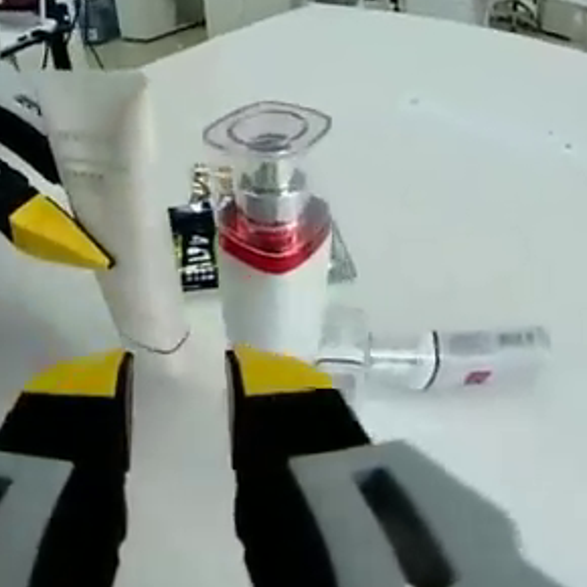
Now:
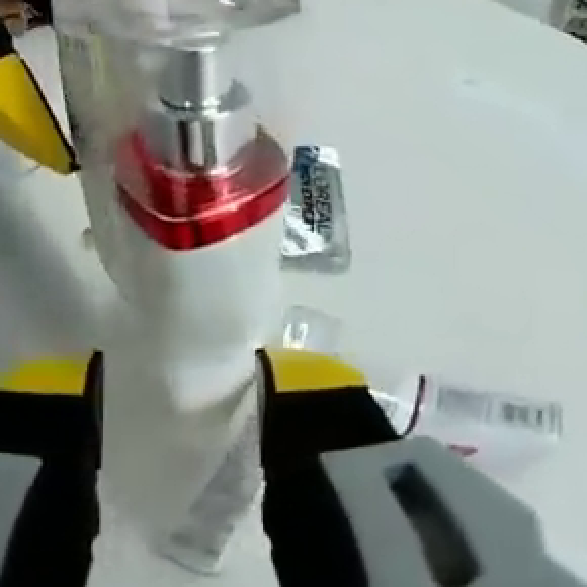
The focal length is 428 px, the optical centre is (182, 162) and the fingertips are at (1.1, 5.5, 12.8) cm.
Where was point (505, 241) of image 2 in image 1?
[471, 223]
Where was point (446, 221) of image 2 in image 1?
[421, 220]
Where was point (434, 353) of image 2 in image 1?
[437, 312]
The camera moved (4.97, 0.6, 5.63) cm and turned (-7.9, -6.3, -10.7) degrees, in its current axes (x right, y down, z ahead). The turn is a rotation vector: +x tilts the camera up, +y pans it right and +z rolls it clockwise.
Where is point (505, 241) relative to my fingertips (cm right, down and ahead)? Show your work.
Match in image 1: (471, 223)
Lens distortion: too large to triangulate
Depth ≈ 22.4 cm
Right of the camera ≈ 21.8 cm
Down from the camera ≈ 5.4 cm
From the fingertips = (right, down, depth) - fingertips = (21.8, 5.4, 22.4) - (1.1, 5.5, 12.8) = (20.7, -0.1, 9.6) cm
Would the fingertips close on that exact spot? no
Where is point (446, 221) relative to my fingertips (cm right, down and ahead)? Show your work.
Match in image 1: (421, 220)
Lens distortion: too large to triangulate
Depth ≈ 24.5 cm
Right of the camera ≈ 17.7 cm
Down from the camera ≈ 4.0 cm
From the fingertips = (right, down, depth) - fingertips = (17.7, 4.0, 24.5) - (1.1, 5.5, 12.8) = (16.6, -1.5, 11.7) cm
Would the fingertips close on that exact spot? no
